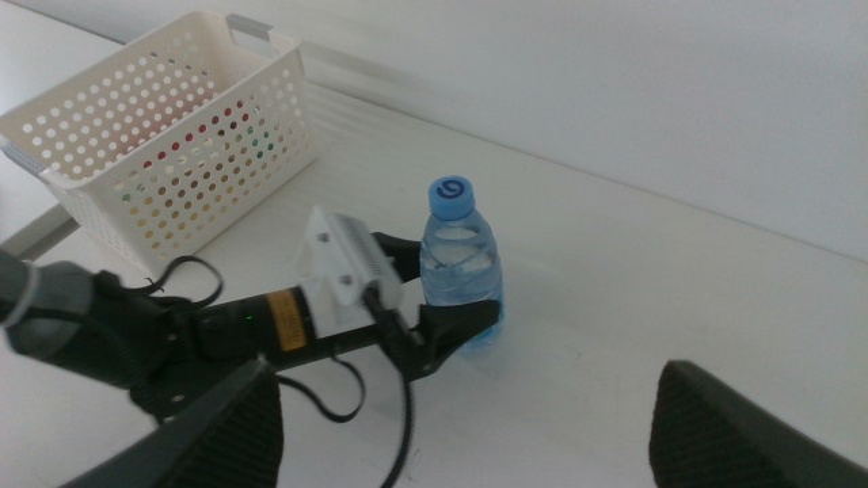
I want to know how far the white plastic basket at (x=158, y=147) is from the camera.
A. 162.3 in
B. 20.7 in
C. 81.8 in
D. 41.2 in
B. 20.7 in
